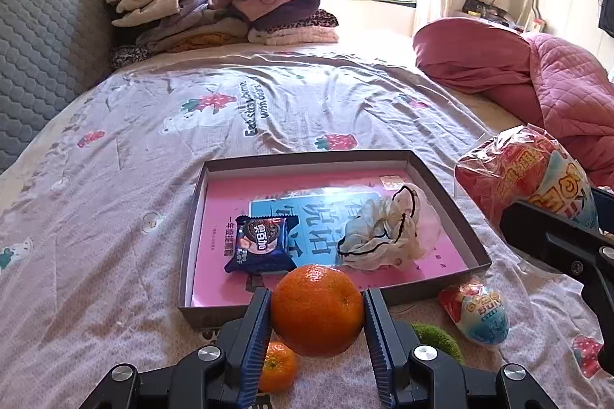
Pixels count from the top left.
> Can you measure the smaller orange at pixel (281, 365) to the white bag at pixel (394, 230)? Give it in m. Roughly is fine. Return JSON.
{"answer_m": 0.16}
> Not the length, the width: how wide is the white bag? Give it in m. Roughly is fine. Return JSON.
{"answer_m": 0.10}
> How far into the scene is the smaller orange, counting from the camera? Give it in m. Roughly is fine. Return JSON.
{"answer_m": 0.20}
